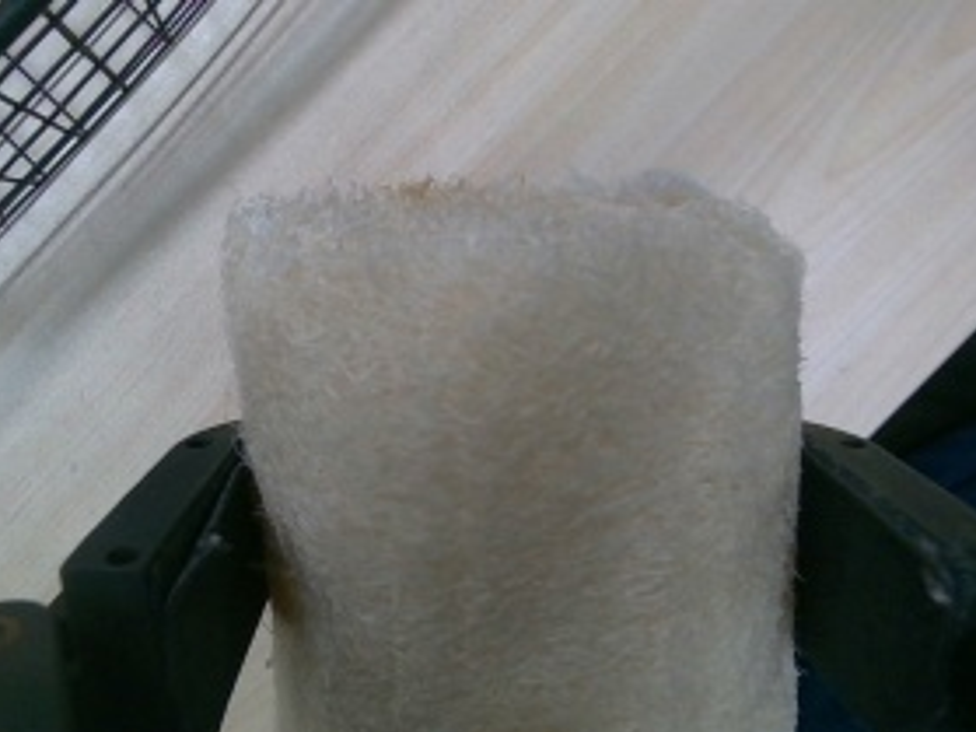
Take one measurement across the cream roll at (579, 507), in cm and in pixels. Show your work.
True span ≈ 5.7 cm
Edge pixels: (264, 507), (795, 507)
Apparent span = 795 − 264 = 531 px
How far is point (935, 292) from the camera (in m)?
0.221
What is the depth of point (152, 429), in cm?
18.7
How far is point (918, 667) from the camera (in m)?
0.070
